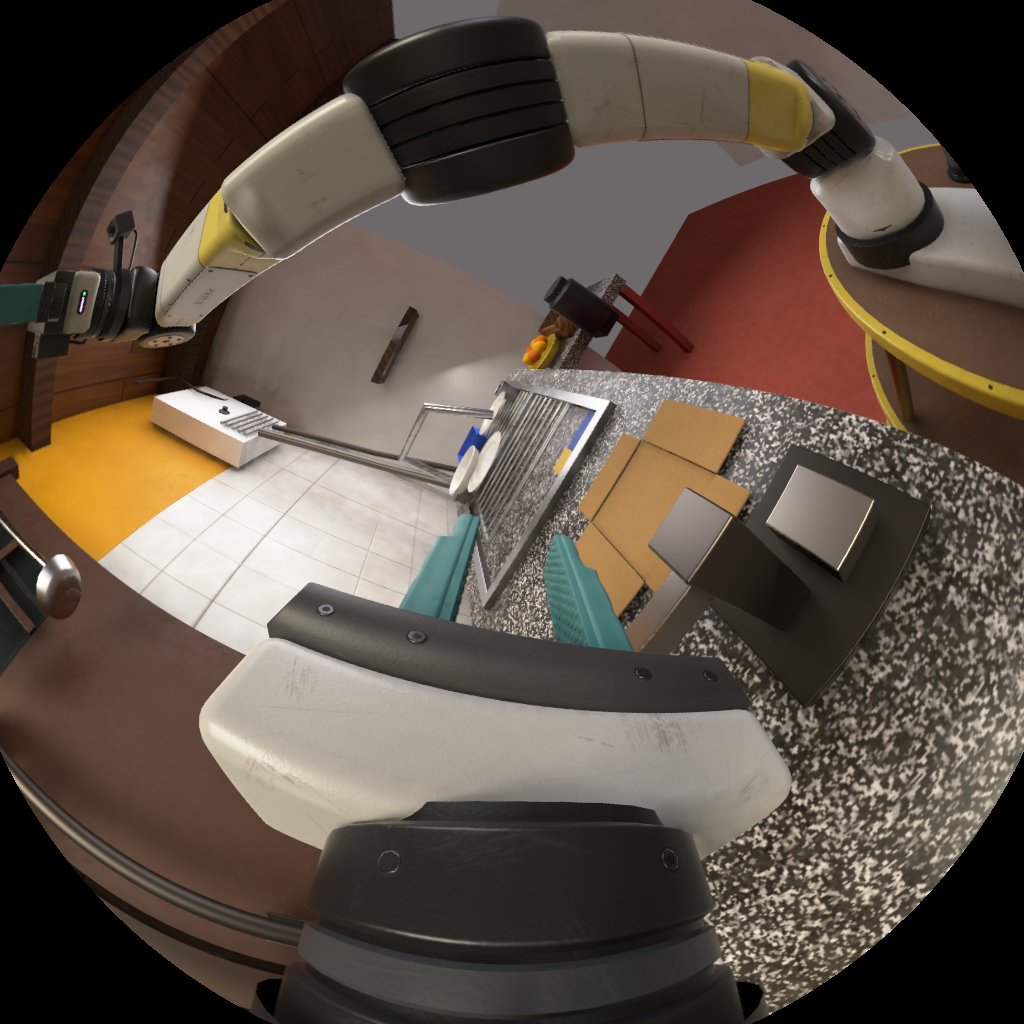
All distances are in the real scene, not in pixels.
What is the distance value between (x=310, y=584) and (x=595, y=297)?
177.0 centimetres

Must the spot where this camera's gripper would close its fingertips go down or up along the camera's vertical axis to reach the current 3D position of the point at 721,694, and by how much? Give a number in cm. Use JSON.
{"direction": "down", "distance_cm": 2.5}

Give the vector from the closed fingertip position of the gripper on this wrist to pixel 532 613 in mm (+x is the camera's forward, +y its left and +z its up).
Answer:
(431, -38, -171)

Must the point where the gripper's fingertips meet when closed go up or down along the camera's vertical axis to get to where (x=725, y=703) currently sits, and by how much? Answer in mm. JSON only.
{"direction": "down", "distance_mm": 26}

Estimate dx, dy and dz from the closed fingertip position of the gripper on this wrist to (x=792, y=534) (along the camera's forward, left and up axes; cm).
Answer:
(1.3, -21.4, 0.1)

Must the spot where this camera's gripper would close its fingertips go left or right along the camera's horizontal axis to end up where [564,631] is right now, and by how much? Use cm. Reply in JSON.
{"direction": "right", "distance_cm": 1.9}

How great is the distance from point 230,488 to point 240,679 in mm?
1564

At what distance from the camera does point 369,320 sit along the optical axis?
5.974ft

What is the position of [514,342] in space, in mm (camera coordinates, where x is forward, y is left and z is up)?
(2069, -17, 1123)

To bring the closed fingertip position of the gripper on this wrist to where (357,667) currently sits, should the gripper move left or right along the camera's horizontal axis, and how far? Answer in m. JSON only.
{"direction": "left", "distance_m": 0.028}

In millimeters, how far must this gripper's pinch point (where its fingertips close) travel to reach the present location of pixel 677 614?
103

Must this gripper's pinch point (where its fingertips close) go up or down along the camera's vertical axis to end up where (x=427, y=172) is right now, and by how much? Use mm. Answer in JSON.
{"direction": "up", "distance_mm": 175}

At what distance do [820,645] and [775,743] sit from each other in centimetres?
9.4

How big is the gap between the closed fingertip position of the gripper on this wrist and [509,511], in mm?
748

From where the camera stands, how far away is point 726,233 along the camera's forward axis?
172.9 cm

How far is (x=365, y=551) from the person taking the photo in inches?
52.38

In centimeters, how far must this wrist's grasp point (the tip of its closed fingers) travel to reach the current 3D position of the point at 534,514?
60.1

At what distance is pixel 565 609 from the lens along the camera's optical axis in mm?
125

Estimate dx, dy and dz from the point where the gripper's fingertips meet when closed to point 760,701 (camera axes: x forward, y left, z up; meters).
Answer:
(0.025, -0.217, -0.148)

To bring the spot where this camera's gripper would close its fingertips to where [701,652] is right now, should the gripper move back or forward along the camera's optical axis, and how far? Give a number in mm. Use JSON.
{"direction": "forward", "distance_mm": 106}
